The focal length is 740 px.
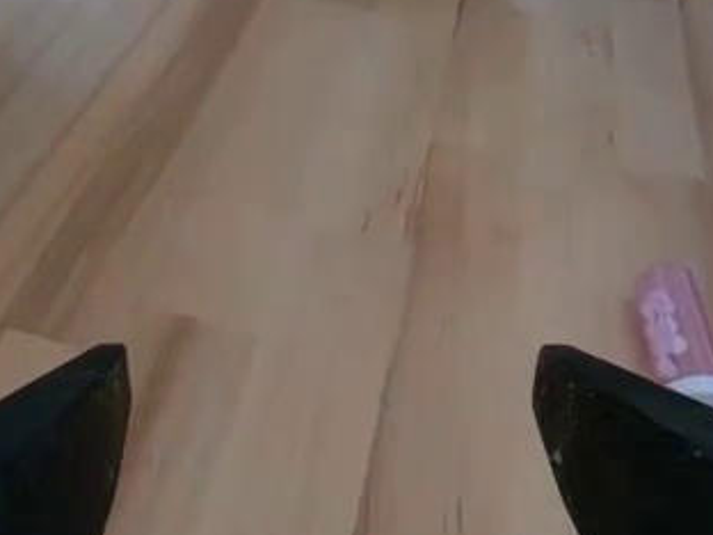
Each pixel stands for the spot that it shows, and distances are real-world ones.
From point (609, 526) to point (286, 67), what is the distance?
1.085ft

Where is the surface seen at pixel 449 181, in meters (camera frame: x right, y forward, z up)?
(0.042, 0.350, 0.040)

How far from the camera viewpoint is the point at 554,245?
33.5cm

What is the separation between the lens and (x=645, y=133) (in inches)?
15.82

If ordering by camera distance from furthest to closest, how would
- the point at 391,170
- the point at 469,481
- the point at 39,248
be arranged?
the point at 391,170, the point at 39,248, the point at 469,481

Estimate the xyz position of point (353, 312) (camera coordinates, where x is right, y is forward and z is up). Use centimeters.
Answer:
(-0.2, 29.0, -1.7)

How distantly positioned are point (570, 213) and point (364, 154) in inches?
3.85

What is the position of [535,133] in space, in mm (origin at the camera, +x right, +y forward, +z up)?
(89, 385, 68)

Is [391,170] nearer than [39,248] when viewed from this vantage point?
No

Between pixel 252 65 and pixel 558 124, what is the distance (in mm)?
162

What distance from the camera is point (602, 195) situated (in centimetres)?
36.3

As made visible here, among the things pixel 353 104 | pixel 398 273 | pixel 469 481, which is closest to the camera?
pixel 469 481

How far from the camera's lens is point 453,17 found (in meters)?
0.448

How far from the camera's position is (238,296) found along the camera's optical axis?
28.4cm

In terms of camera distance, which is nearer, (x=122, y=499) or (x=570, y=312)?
(x=122, y=499)

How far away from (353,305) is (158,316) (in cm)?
7.5

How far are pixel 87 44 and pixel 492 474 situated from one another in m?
0.286

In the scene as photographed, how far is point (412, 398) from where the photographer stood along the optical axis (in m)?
0.269

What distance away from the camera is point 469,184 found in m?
0.351

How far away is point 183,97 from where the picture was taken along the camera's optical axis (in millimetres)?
356

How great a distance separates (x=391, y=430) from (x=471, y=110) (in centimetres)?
19.5

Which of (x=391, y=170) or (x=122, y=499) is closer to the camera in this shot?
(x=122, y=499)

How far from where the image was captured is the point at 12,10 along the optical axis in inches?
14.94
